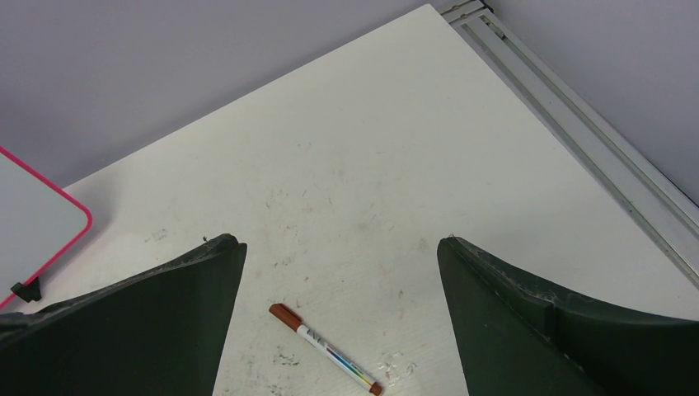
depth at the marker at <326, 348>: 0.346 meters
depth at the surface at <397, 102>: 0.490 meters
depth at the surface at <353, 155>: 0.466 meters
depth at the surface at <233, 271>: 0.136 meters
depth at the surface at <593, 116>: 0.399 meters
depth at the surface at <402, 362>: 0.322 meters
